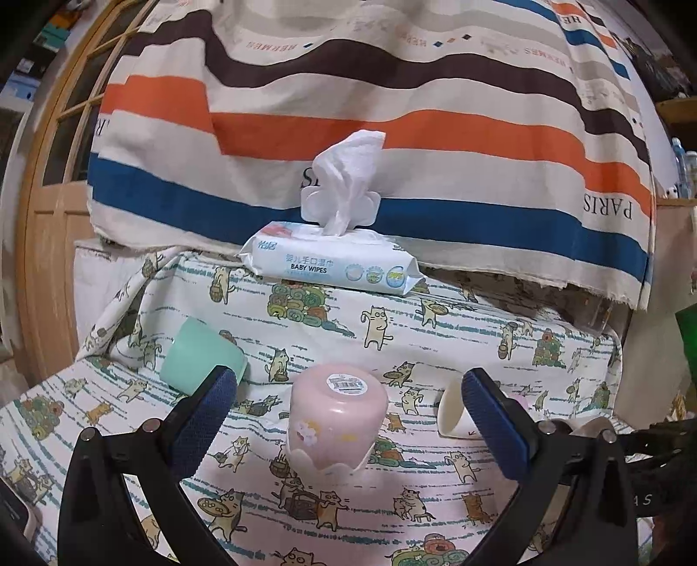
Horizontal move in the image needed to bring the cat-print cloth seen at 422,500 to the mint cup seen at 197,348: left.
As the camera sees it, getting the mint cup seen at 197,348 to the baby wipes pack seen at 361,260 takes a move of 0.181 metres right, 0.098 metres up and 0.045 metres forward.
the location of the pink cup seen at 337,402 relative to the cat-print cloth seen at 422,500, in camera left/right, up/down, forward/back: 0.076 metres left, 0.108 metres up and 0.006 metres forward
